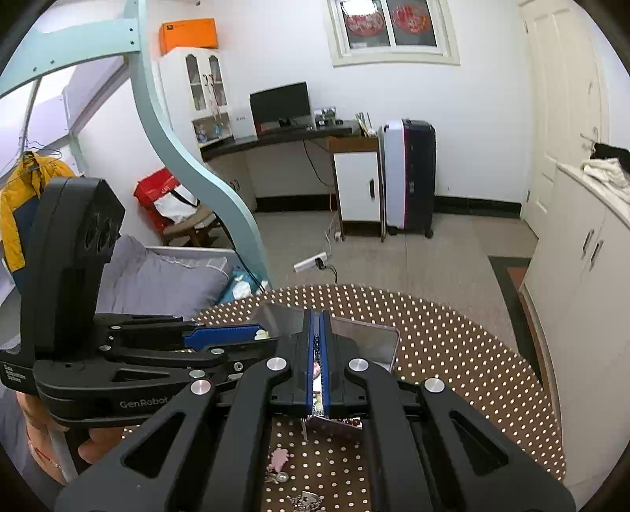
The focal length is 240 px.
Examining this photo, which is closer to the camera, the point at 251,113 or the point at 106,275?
the point at 106,275

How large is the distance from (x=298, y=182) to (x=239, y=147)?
0.709m

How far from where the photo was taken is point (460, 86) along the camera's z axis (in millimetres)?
1272

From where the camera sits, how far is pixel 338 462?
0.156 meters

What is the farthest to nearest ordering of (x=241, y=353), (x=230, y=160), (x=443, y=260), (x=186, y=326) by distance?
1. (x=230, y=160)
2. (x=443, y=260)
3. (x=186, y=326)
4. (x=241, y=353)

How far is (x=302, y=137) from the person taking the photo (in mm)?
1470

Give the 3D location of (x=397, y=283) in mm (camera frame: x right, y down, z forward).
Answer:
(455, 141, 1294)

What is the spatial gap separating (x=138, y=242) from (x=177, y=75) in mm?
1357

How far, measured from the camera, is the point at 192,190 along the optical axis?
2.298ft

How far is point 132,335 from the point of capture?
0.382 feet

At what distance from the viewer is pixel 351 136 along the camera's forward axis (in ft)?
4.296

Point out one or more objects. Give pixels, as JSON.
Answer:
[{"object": "thin beaded chain", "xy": [317, 355]}]

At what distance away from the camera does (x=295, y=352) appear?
0.088m

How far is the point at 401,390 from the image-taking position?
0.224ft

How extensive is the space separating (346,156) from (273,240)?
0.882 metres

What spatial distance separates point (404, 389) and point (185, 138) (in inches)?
83.01

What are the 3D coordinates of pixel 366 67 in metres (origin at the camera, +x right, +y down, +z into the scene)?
(0.397, -1.462, 1.424)

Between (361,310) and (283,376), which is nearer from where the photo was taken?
(283,376)
